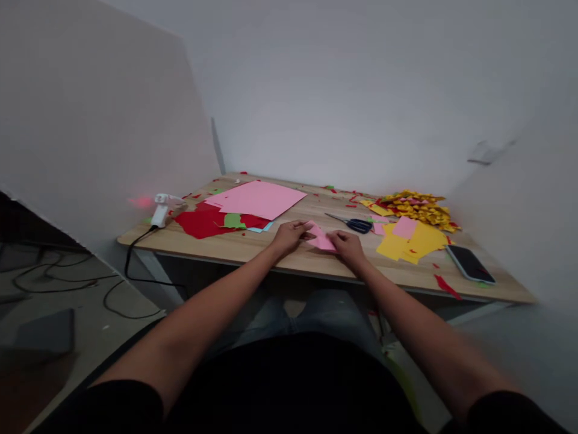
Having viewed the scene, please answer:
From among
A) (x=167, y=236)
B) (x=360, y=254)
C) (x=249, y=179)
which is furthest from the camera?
(x=249, y=179)

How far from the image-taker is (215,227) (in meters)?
0.513

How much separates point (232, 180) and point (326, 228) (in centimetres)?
48.7

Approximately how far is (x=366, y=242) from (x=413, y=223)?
246 millimetres

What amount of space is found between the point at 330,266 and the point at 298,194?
1.408ft

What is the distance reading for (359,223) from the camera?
0.605m

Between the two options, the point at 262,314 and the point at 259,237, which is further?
the point at 259,237

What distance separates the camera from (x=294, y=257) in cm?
45.4

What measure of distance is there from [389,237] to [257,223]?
16.08 inches

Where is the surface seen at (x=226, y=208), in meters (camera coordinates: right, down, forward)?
(-0.188, -0.036, 0.595)

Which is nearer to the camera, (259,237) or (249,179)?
(259,237)

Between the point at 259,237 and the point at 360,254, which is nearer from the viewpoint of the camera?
the point at 360,254

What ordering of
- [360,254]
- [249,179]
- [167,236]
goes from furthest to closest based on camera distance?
1. [249,179]
2. [167,236]
3. [360,254]

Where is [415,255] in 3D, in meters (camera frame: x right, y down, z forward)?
(0.357, 0.146, 0.499)

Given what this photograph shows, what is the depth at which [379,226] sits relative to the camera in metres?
0.616

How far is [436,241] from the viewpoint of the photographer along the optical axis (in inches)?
22.22

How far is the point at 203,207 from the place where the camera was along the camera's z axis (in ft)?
1.970

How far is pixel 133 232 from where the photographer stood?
0.464m

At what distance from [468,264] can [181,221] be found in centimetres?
80.1

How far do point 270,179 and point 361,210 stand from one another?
1.428 ft

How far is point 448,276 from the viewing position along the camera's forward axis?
43.6cm

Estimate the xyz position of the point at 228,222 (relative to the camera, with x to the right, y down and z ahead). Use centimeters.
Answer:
(-16.5, 1.9, 53.9)

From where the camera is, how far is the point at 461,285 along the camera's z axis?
41.7 centimetres
